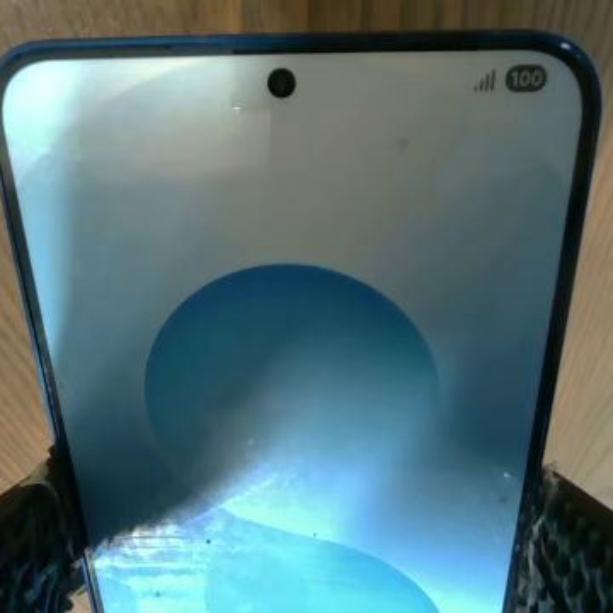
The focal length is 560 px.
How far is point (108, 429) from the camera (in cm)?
8.7
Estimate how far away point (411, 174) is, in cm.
7.1
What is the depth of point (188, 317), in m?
0.079
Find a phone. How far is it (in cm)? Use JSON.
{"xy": [297, 198], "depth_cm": 7.3}
